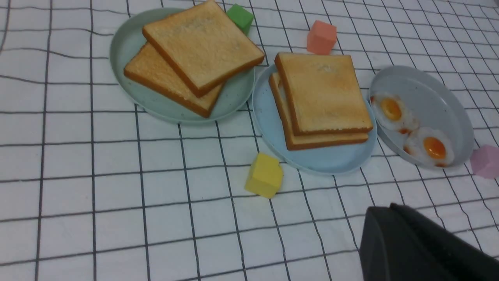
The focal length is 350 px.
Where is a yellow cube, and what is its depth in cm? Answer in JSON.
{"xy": [264, 180], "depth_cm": 39.3}
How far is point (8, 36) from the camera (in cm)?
41.5
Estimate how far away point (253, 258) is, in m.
0.38
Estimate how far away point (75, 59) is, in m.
0.43
